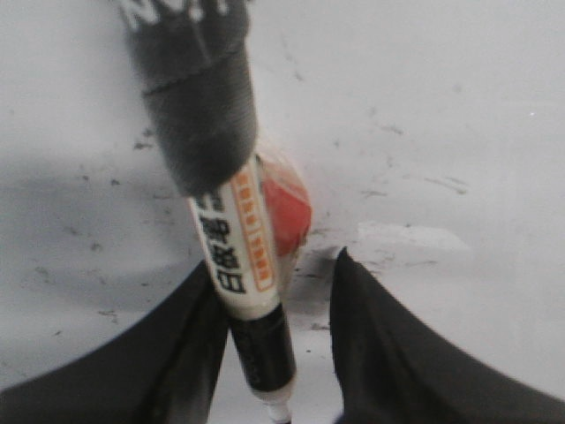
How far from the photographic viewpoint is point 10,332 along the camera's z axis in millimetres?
144

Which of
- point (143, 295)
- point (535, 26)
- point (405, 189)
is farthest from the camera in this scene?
point (143, 295)

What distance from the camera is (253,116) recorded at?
7.8cm

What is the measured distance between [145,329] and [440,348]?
0.050m

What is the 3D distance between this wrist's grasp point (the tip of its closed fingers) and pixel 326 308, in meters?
0.024

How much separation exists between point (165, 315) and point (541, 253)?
101 millimetres

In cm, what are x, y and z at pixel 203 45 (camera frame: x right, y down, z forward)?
(-1.2, -2.2, 6.5)

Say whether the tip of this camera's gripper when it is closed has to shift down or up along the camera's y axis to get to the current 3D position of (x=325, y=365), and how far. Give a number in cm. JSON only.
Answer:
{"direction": "down", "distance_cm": 2.6}

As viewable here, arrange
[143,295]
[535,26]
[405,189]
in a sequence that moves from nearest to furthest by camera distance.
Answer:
[535,26], [405,189], [143,295]

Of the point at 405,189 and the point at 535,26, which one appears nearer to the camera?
the point at 535,26

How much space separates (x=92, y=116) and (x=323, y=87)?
0.173 ft

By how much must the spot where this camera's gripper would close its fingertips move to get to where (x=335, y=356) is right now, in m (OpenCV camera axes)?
(0.014, 0.009, -0.003)

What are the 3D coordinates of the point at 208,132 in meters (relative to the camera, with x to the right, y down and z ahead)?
(-0.012, -0.010, 0.072)

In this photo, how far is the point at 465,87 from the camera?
94 mm

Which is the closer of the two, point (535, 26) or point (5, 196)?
point (535, 26)

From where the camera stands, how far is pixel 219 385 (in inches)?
6.27

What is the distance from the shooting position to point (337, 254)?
0.405ft

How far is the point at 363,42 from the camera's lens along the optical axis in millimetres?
89

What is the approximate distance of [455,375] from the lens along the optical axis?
0.208ft

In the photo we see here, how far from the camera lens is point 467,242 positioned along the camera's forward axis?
11.9 cm

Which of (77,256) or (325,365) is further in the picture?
(325,365)

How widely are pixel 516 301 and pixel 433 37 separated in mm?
86

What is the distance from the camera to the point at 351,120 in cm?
9.9

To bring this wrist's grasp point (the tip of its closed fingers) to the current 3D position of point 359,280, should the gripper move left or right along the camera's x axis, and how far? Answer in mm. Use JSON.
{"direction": "right", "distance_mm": 18}

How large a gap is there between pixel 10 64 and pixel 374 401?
0.100 m

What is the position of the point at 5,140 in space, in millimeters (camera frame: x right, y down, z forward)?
(-65, -13, 104)

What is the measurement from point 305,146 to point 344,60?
2.2 centimetres
